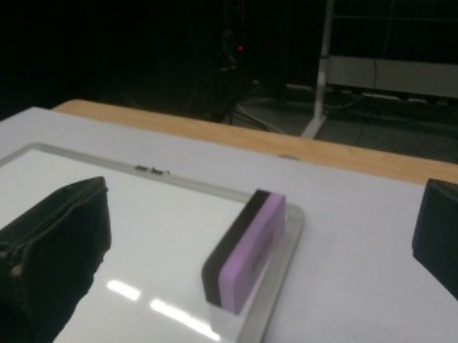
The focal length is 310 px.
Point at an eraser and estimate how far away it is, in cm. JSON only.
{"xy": [234, 263], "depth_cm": 23.4}
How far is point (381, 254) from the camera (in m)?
0.303
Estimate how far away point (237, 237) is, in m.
0.254
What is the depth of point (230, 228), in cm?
26.3
